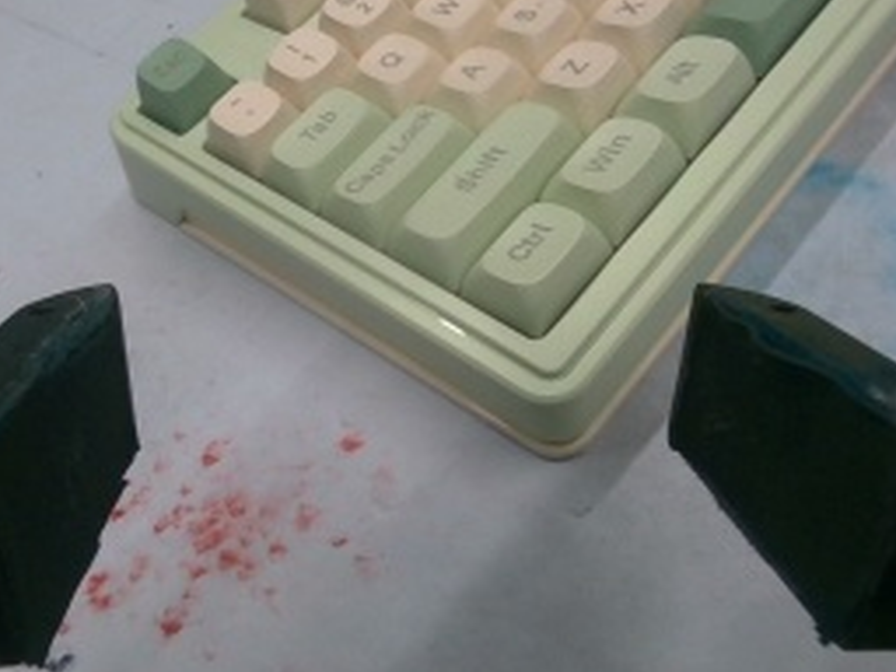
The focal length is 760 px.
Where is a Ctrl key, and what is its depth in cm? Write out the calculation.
Location: (187, 82)
Opposite edges: (148, 117), (204, 54)
Apparent size = √((204 - 148)² + (117 - 54)²) = 84 px
True size ≈ 2.0 cm
Distance from the camera = focal length × true size / apparent size = 760 × 2.0 / 84 = 18.1 cm
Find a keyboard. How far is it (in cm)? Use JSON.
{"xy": [484, 145], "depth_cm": 14.7}
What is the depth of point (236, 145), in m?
0.166
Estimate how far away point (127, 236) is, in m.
0.215
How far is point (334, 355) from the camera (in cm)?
17.1
